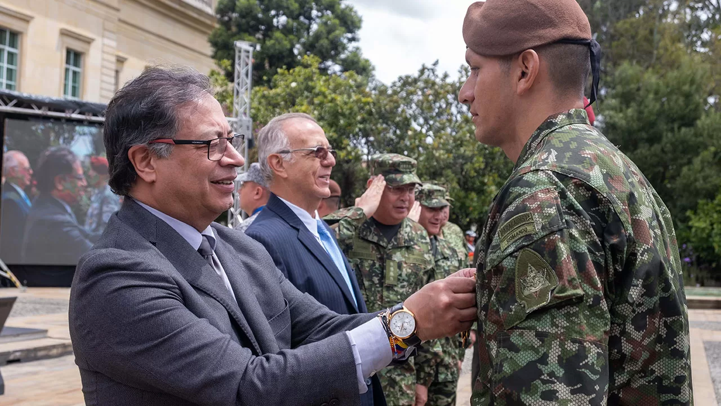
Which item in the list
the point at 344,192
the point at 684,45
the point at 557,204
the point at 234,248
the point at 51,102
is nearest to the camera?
the point at 557,204

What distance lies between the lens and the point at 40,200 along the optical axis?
18.8 metres

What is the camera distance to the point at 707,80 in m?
26.7

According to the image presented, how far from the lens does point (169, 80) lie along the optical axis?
221 centimetres

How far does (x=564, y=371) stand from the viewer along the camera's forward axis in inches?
55.7

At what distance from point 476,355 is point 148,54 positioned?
26537 mm

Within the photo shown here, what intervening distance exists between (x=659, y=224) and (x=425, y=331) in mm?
789

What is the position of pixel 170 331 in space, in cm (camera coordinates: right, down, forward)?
(-50, 34, 183)

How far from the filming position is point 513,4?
179 cm

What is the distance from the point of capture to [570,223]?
1.48 m

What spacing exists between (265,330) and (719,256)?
24.2 metres

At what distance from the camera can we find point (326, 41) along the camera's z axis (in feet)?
108

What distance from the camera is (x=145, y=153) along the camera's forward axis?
216cm

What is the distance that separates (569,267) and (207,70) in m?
34.2

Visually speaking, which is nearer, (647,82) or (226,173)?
(226,173)

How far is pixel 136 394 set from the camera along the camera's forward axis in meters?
1.88

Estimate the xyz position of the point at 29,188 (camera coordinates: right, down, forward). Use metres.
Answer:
(-8.92, -0.39, 18.75)

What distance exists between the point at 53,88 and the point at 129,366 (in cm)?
2391

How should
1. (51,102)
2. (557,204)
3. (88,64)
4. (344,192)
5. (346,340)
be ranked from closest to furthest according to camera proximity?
(557,204) < (346,340) < (51,102) < (344,192) < (88,64)

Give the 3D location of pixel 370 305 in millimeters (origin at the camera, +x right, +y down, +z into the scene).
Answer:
(71, 741, 5047)

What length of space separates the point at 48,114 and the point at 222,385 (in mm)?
18030

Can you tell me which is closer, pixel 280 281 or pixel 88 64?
pixel 280 281

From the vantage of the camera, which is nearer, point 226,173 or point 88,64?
point 226,173
